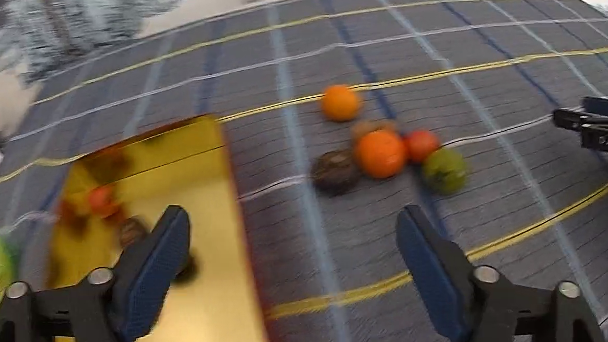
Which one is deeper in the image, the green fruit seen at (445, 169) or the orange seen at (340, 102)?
The orange.
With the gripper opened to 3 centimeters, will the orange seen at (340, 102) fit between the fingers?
No.
